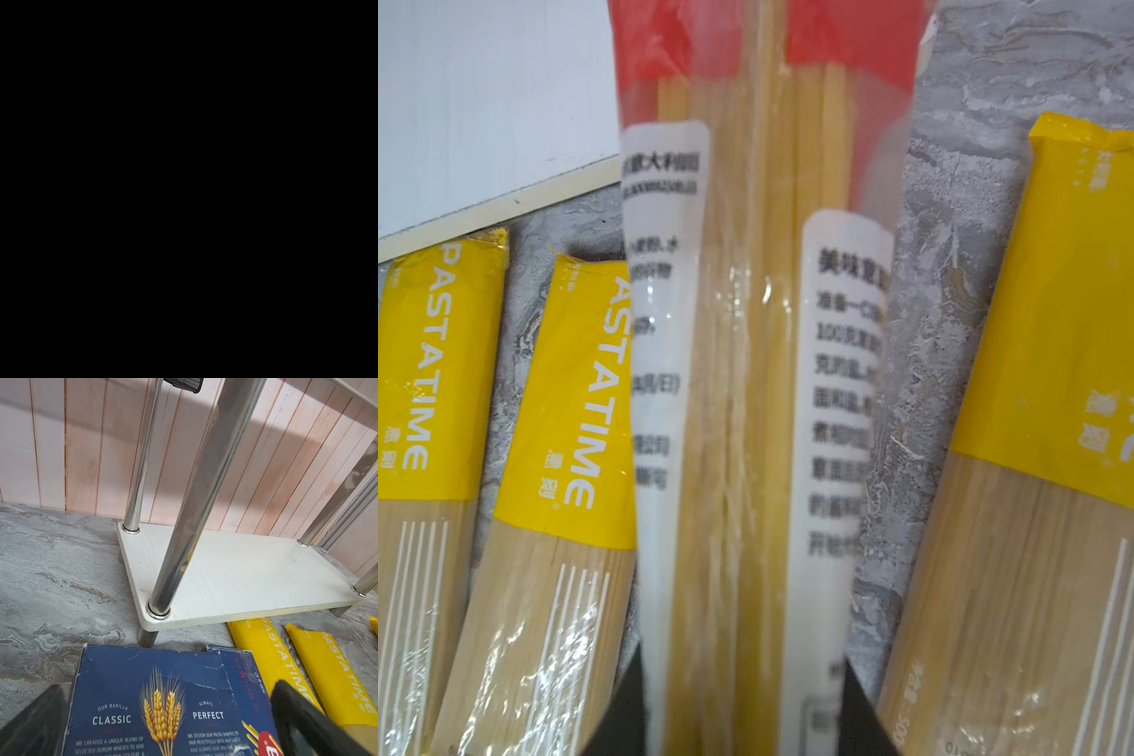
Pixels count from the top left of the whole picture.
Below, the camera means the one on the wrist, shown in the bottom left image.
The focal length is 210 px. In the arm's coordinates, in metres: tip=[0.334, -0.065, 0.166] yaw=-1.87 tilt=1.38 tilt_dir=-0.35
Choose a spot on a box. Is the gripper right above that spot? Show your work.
Box: at (149, 705)
Where the gripper would land: (136, 747)
Error right in the image ≈ 0.007 m
Error up in the image ≈ 0.026 m
Image right, in the arm's axes = (cos(yaw), sin(yaw)) = (cos(-1.87), sin(-1.87)) = (-0.295, -0.956)
Image up, in the arm's axes = (-sin(yaw), cos(yaw)) = (0.956, -0.295)
Move = error right * image right + error up * image up = 0.007 * (-0.295, -0.956) + 0.026 * (0.956, -0.295) = (0.023, -0.014) m
Target = tip + move = (0.334, -0.065) + (0.023, -0.014) = (0.357, -0.079) m
Distance to move = sqrt(0.023^2 + (-0.014)^2) = 0.027 m
Lined up (within 0.02 m)? 0.027 >= 0.02, so no
